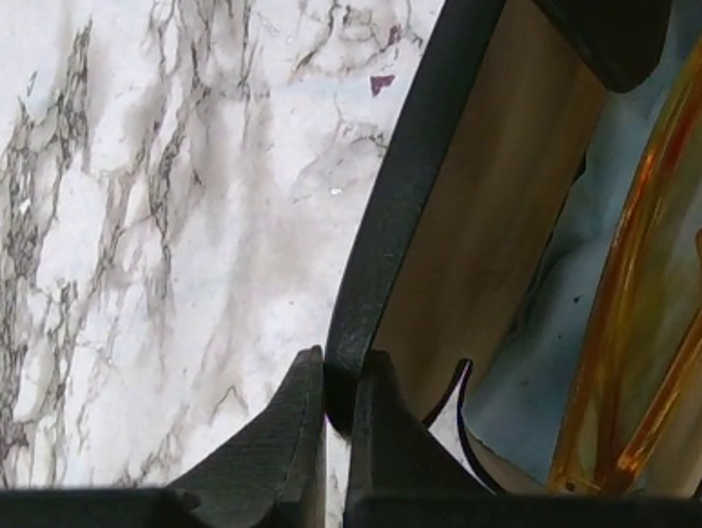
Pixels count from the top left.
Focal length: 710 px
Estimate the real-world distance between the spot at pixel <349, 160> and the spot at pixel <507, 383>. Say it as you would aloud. Four inches
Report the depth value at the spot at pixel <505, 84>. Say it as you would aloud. Five inches
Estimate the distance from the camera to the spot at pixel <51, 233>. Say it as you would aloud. Thirteen inches
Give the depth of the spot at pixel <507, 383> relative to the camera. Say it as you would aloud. Seven inches
